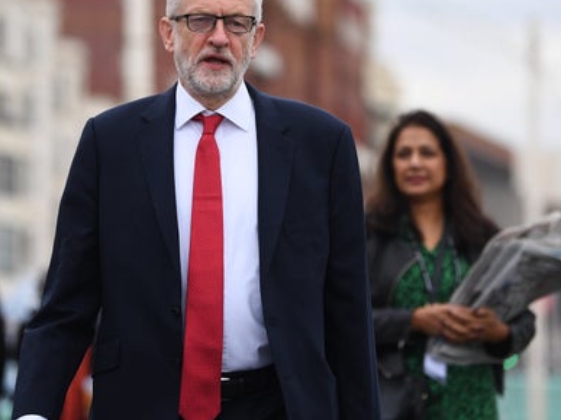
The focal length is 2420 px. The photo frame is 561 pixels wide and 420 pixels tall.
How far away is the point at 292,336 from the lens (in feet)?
17.5

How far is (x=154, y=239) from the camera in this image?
5.36 meters

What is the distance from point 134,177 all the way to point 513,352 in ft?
9.48

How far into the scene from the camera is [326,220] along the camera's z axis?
18.0 ft

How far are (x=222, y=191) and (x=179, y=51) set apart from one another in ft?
1.12

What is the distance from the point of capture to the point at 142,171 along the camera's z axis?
544 centimetres

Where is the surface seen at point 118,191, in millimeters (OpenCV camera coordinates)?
(-365, -41, 5446)

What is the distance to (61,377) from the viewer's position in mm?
5411

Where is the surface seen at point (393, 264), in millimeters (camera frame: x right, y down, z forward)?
(383, 184, 8193)

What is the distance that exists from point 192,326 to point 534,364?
41140 millimetres

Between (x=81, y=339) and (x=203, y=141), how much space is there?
1.73ft

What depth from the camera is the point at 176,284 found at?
5.31 metres

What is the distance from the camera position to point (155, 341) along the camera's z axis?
5.34m

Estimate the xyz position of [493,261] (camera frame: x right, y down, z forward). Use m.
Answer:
(0.71, 0.17, 8.09)

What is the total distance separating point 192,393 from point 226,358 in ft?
0.36

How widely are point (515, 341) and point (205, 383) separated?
2941 millimetres

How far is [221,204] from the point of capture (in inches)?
212

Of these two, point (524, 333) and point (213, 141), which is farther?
point (524, 333)

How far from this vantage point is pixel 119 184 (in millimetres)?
5450

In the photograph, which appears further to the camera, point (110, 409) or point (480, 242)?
point (480, 242)
